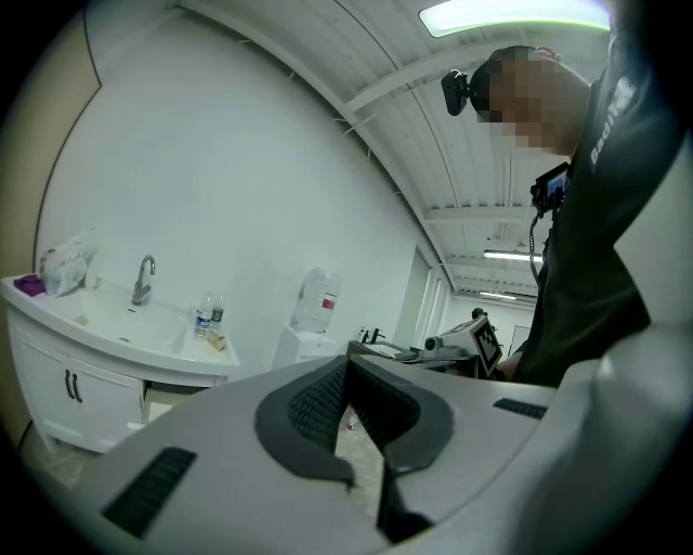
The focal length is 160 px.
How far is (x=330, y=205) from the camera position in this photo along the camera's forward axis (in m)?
1.342

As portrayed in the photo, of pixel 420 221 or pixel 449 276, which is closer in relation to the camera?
pixel 420 221

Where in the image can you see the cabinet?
[97, 373]

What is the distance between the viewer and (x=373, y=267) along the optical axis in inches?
73.00

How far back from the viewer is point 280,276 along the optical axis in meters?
1.104

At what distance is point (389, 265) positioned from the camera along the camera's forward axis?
2.120 m

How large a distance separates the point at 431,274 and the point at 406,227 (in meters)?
1.911

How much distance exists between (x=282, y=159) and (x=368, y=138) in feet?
3.232

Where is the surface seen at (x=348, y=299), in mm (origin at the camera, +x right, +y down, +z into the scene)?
(18, 222, 1608)

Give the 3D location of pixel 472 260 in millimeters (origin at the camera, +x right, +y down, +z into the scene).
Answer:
(2967, -393, 3276)

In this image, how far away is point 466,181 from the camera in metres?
1.617

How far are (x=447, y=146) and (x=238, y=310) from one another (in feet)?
7.942

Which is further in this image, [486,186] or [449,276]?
[449,276]

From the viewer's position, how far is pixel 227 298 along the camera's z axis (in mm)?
861

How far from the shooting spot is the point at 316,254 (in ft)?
4.254

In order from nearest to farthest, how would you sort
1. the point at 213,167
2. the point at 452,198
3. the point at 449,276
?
the point at 213,167, the point at 452,198, the point at 449,276

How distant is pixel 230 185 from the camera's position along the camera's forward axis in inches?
30.92

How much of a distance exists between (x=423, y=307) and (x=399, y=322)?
1.268 meters
